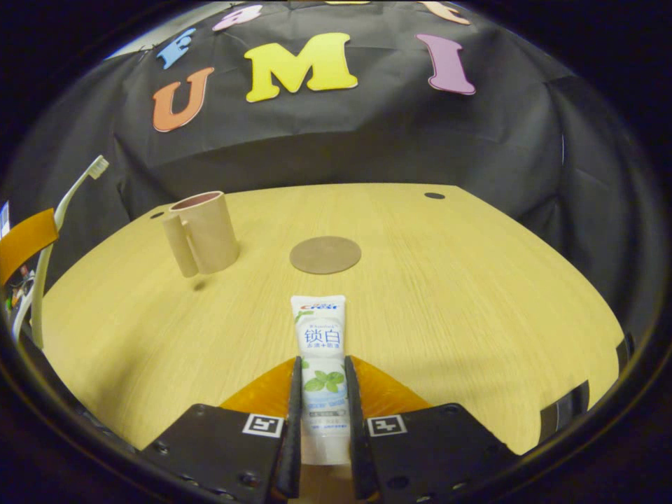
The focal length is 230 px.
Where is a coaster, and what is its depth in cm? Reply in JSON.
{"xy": [325, 255], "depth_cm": 27.4}
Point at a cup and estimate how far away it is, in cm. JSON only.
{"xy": [203, 232], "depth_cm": 22.7}
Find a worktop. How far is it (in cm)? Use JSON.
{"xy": [473, 294], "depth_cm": 19.1}
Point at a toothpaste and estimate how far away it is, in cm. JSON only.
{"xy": [323, 364], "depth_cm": 12.2}
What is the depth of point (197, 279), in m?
0.24
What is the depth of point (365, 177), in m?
0.60
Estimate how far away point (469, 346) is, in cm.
14.0
